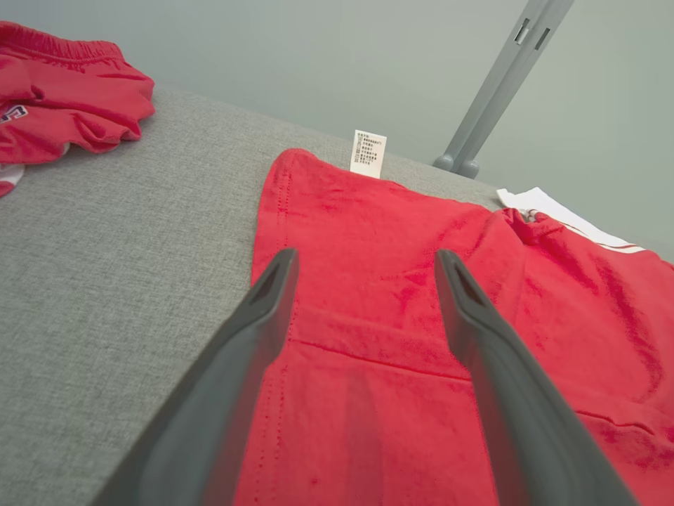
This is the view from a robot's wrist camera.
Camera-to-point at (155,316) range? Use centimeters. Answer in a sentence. The image puts the point at (155,316) at a depth of 15.0cm.
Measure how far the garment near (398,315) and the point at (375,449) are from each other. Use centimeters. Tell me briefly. Straight-line distance, the garment near (398,315) to the point at (375,449): 6.3cm.
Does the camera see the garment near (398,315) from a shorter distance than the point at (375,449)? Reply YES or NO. NO.
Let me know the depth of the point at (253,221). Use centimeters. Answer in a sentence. The image puts the point at (253,221) at a depth of 20.3cm.
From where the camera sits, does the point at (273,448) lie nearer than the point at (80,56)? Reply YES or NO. YES.
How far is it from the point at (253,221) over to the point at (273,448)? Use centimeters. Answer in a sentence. distance from the point at (253,221) to the point at (273,448) is roughly 12.0cm
